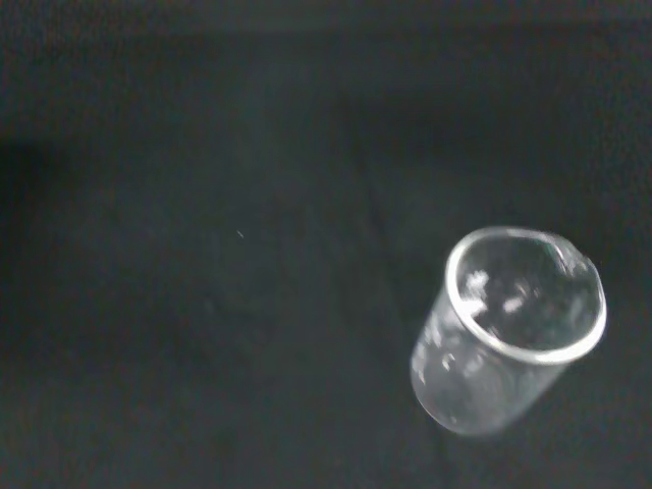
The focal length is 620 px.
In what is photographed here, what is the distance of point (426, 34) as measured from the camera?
0.425 metres

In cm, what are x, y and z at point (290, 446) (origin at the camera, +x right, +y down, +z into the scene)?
(-1.5, 8.0, 24.7)

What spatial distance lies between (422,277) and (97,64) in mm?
234

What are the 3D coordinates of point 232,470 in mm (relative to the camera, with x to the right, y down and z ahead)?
(-37, 86, 240)

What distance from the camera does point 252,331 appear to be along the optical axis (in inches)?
10.87

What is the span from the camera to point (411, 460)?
248 mm

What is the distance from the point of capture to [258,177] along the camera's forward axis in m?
0.332

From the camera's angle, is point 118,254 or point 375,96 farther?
point 375,96

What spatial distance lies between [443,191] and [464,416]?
132mm

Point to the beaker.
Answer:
(510,325)

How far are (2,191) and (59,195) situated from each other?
27mm

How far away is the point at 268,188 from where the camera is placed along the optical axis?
328 millimetres

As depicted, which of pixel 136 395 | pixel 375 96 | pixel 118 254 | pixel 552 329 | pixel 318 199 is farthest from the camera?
pixel 375 96

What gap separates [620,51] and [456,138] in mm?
160

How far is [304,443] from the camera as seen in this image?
0.814 feet

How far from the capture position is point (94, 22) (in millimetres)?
401

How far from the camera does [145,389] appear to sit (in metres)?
0.256

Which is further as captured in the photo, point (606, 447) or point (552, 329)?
point (606, 447)
